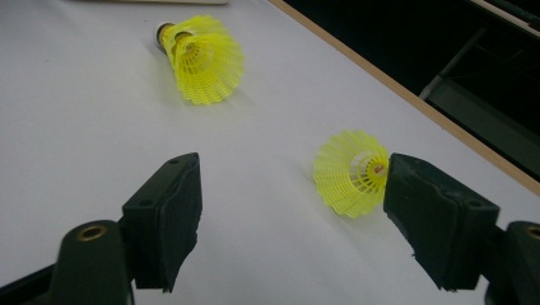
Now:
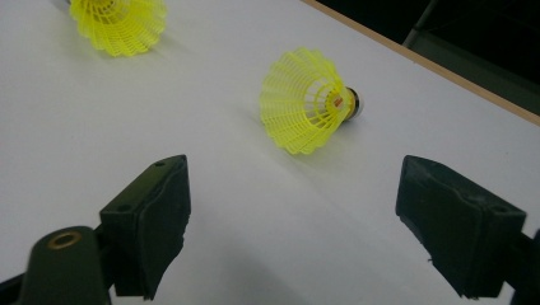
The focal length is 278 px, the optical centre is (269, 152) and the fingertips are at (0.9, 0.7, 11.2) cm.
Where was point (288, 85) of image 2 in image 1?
[339, 152]
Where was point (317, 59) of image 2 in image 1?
[368, 137]
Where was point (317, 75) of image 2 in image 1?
[365, 148]
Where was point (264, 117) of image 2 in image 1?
[316, 176]
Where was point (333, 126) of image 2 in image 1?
[374, 192]
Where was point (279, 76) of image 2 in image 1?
[334, 145]
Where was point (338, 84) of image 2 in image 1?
[380, 155]
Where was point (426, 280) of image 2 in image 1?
out of view
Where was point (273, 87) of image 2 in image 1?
[327, 152]
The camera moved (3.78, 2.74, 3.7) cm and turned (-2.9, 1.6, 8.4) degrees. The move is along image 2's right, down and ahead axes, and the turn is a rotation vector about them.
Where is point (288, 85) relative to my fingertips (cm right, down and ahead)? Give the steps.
In image 1: (339, 152)
Lens distortion: small
Without the rotation = (339, 152) rotated by (2.9, -1.6, -8.4) degrees = (329, 128)
Parallax in y = 128 − 85 = 43 px
Pixels from centre = 128 − 152 = -24 px
Depth = (focal length × move down − pixels from centre × move ahead) / parallax = (278 × 2.74 − (-24) × 3.7) / 43 = (761.72 − (-88.8)) / 43 = 850.52 / 43 = 19.8 cm
Right of the camera = (x − centre x) × depth / focal length = (288 − 269) × 19.8 / 278 = 1.4 cm
Down from the camera = (y − centre y) × depth / focal length = (85 − 152) × 19.8 / 278 = -4.8 cm
From the fingertips = (right, down, depth) − fingertips = (1.4, -4.8, 19.8) − (0.9, 0.7, 11.2) = (0.5, -5.5, 8.6) cm
Is that point where the fingertips would close? no
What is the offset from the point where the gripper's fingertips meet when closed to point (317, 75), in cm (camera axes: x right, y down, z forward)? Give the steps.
In image 1: (365, 148)
Lens distortion: small
Without the rotation = (365, 148) rotated by (2.9, -1.6, -8.4) degrees = (354, 121)
Parallax in y = 121 − 75 = 46 px
Pixels from centre = 121 − 152 = -31 px
Depth = (focal length × move down − pixels from centre × move ahead) / parallax = (278 × 2.74 − (-31) × 3.7) / 46 = (761.72 − (-114.7)) / 46 = 876.42 / 46 = 19.1 cm
Right of the camera = (x − centre x) × depth / focal length = (317 − 269) × 19.1 / 278 = 3.3 cm
Down from the camera = (y − centre y) × depth / focal length = (75 − 152) × 19.1 / 278 = -5.3 cm
From the fingertips = (right, down, depth) − fingertips = (3.3, -5.3, 19.1) − (0.9, 0.7, 11.2) = (2.4, -6.0, 7.9) cm
Is that point where the fingertips would close? no
